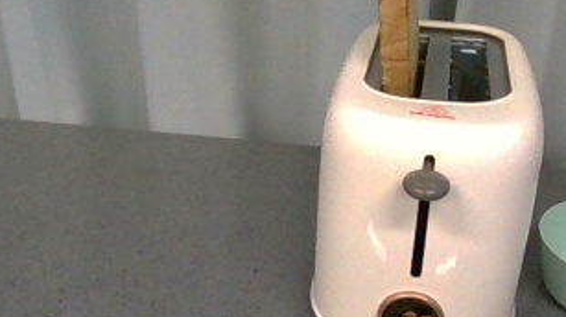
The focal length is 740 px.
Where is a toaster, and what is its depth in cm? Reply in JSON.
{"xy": [428, 174], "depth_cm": 37.4}
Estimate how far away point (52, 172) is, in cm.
70.0
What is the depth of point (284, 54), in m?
0.719
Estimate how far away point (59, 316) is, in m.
0.507
